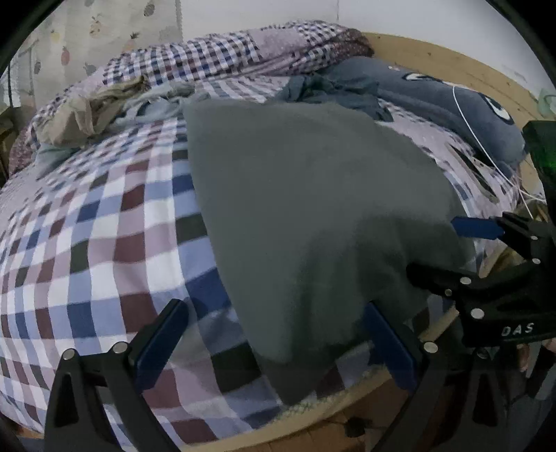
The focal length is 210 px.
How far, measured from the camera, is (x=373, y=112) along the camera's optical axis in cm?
37.9

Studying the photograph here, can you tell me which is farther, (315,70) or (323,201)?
(315,70)

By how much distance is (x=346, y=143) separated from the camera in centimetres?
17.3

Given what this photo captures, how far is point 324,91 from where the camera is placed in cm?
40.8

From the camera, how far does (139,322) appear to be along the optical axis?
0.100 m

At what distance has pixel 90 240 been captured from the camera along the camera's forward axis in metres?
0.120

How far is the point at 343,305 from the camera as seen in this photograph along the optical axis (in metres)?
0.111

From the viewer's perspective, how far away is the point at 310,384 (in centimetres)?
10.3

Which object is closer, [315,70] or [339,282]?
[339,282]

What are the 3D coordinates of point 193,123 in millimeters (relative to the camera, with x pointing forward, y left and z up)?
(181, 80, 118)

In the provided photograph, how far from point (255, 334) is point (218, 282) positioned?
0.115 feet

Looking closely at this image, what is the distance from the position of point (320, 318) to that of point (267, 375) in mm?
43

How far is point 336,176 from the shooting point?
143mm

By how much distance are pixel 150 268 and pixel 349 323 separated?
12.2 cm

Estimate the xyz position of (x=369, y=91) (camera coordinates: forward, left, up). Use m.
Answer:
(0.426, -0.256, 0.401)

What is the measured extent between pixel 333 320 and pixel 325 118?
0.197 metres

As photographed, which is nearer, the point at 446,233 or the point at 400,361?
the point at 400,361

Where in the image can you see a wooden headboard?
(452, 69)
